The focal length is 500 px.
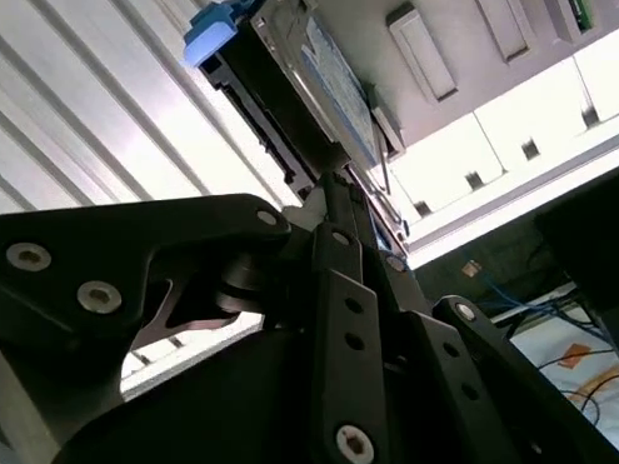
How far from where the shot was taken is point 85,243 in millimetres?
83

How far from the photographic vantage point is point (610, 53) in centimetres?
29.3

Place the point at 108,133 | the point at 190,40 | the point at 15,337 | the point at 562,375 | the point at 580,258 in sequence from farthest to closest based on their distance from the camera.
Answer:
1. the point at 562,375
2. the point at 580,258
3. the point at 108,133
4. the point at 190,40
5. the point at 15,337

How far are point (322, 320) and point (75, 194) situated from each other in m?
0.322

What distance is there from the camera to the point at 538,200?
0.346 metres

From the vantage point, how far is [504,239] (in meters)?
1.321

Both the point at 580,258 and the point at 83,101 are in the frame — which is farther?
the point at 580,258

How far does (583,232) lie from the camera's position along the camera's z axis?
3.960ft

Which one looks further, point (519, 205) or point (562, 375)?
point (562, 375)

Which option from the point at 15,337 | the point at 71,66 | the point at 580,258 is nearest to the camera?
the point at 15,337

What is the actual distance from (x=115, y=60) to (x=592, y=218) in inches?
48.13

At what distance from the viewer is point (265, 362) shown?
0.081m

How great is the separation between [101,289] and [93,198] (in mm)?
308

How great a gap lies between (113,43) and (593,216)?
48.36 inches

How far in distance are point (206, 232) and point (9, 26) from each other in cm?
28.1

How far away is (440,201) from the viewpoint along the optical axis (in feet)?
1.148

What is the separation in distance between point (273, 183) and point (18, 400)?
0.283m

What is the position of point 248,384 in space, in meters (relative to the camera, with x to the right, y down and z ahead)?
(-0.009, 0.023, 0.075)

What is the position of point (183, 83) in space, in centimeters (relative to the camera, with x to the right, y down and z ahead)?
(-8.0, -9.4, 31.1)

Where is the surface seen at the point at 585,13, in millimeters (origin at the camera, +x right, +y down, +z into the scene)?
(139, -110, 250)

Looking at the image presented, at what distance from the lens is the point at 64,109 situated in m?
0.321

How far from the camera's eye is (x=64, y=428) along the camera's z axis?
6.6 centimetres

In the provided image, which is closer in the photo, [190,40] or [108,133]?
[190,40]
